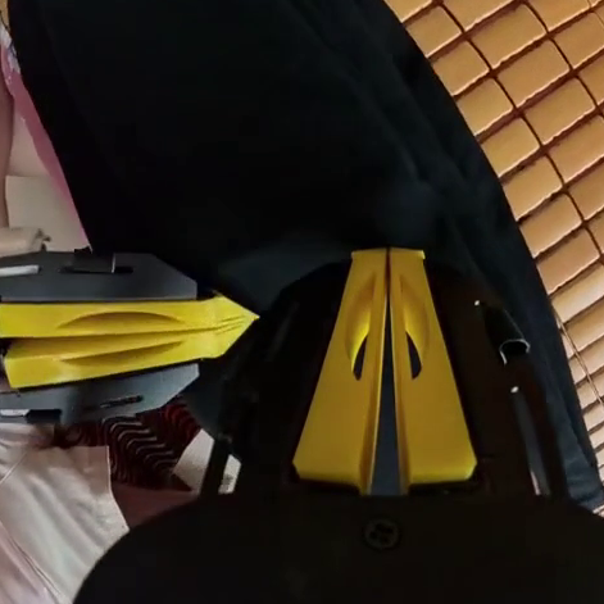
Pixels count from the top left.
the surface at x=313, y=148 camera depth: 5.7 inches
distance from the surface at x=128, y=145 to the surface at x=313, y=148: 3.9 inches
the surface at x=563, y=237 camera range: 5.3 inches
depth order the surface at x=422, y=146 vs the surface at x=128, y=145 - farther: The surface at x=128, y=145
the surface at x=499, y=87 distance from viewpoint: 4.7 inches
closer: the surface at x=296, y=439 or the surface at x=545, y=175: The surface at x=296, y=439
